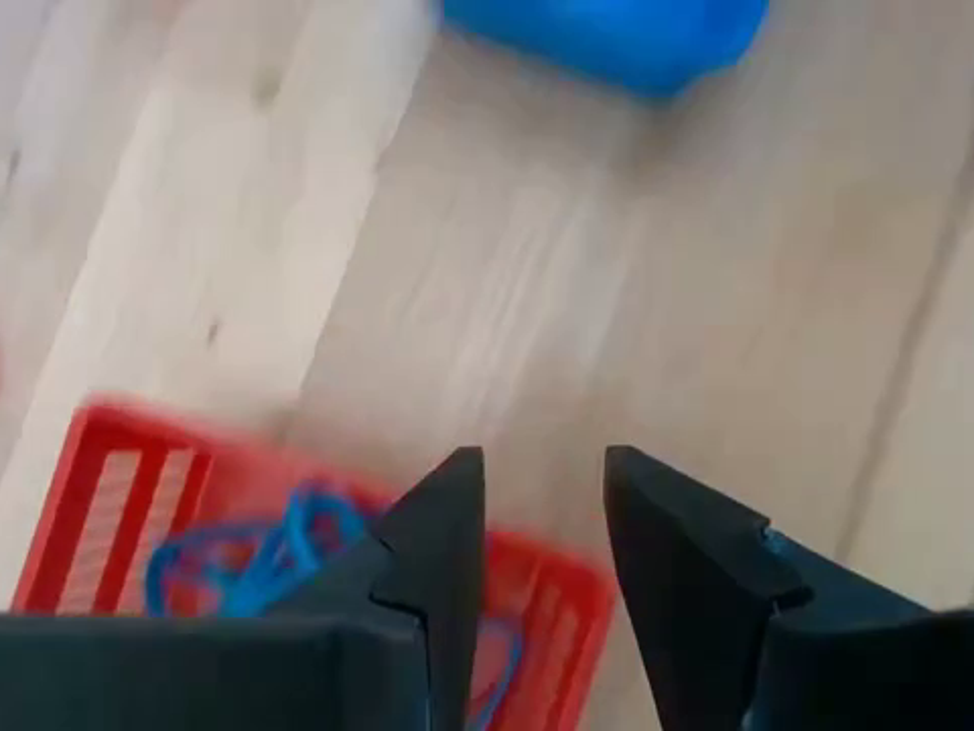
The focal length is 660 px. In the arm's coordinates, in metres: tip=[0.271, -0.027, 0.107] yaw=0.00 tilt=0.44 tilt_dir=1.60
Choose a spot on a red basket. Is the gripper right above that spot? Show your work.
Red basket: pixel (112, 510)
Where the gripper would land: (519, 459)
Offset right in the picture: about -0.123 m
Offset up in the picture: about -0.014 m
Picture right, in the arm's axes = (cos(yaw), sin(yaw)) = (cos(0.00), sin(0.00)) = (1.000, 0.000)
Picture up, in the arm's axes = (-sin(yaw), cos(yaw)) = (0.000, 1.000)
Move = offset right * picture right + offset up * picture up = -0.123 * (1.000, 0.000) + (-0.014) * (0.000, 1.000) = (-0.123, -0.014) m
Goal = tip + move = (0.271, -0.027) + (-0.123, -0.014) = (0.148, -0.041) m
Length of the move = sqrt((-0.123)^2 + (-0.014)^2) = 0.124 m
Lined up (within 0.02 m)? 0.124 >= 0.02, so no
